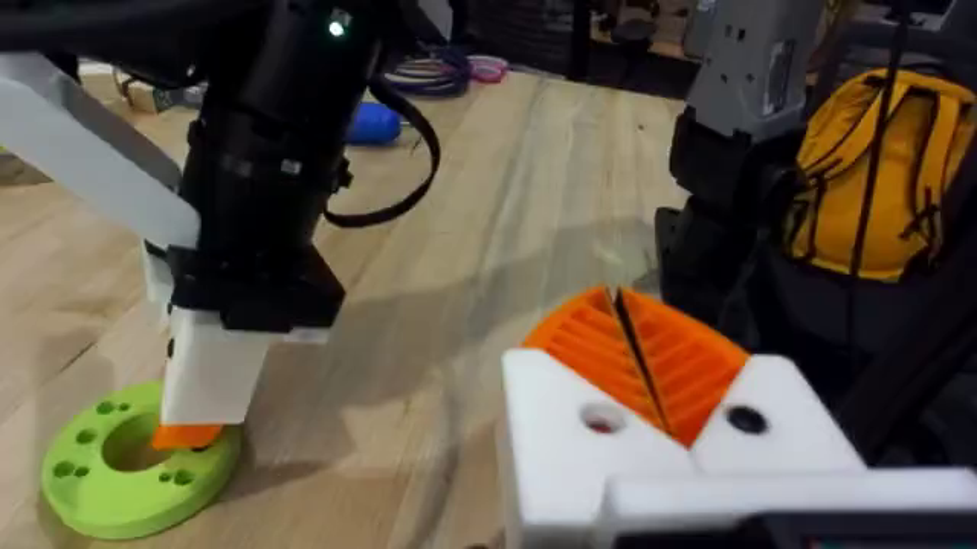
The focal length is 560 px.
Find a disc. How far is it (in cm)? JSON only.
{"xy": [92, 473], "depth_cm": 27.1}
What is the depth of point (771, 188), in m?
0.396
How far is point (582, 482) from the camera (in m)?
0.115
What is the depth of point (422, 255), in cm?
48.0
